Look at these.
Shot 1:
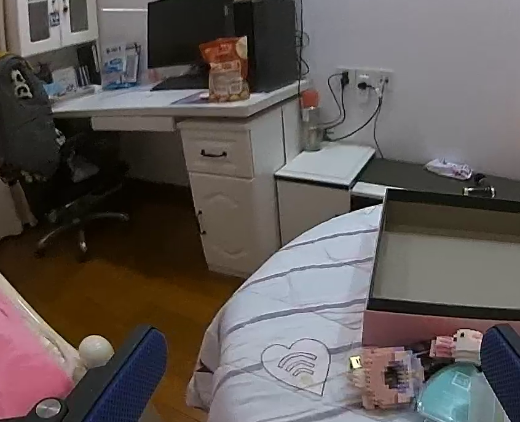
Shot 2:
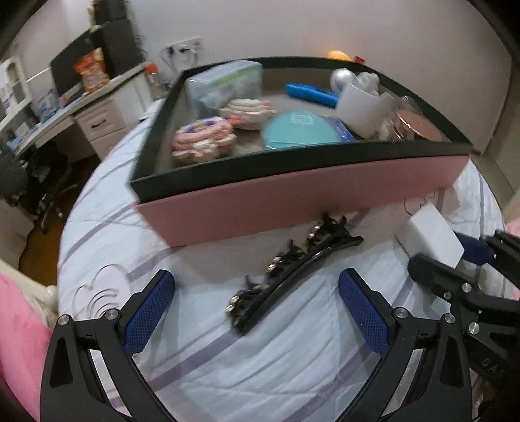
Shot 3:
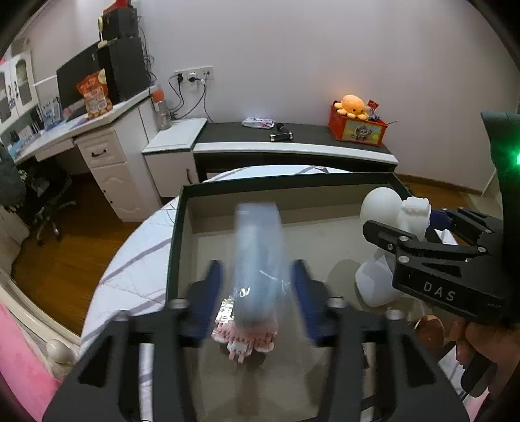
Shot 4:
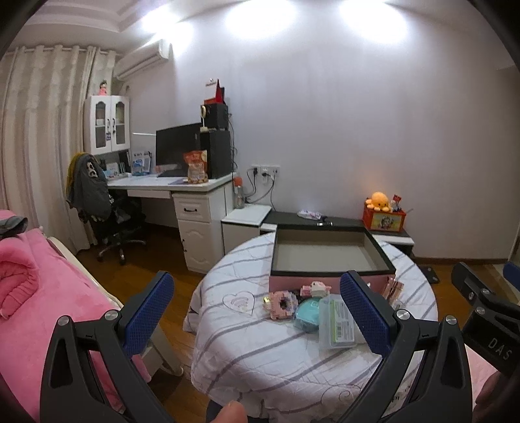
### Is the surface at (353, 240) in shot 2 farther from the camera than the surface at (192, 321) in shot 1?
no

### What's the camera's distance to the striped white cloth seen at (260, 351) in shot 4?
0.9 feet

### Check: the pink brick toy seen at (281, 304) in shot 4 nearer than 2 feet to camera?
yes

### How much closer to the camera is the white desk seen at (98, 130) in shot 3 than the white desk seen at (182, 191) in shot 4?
2.2 feet

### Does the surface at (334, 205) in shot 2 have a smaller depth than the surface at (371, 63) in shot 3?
yes

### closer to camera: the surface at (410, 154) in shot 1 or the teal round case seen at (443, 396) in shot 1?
the teal round case seen at (443, 396) in shot 1

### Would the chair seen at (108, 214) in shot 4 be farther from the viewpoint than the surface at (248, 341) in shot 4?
yes

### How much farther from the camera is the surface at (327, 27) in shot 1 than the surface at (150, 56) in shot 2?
1.9 feet

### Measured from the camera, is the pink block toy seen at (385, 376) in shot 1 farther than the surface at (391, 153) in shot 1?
no

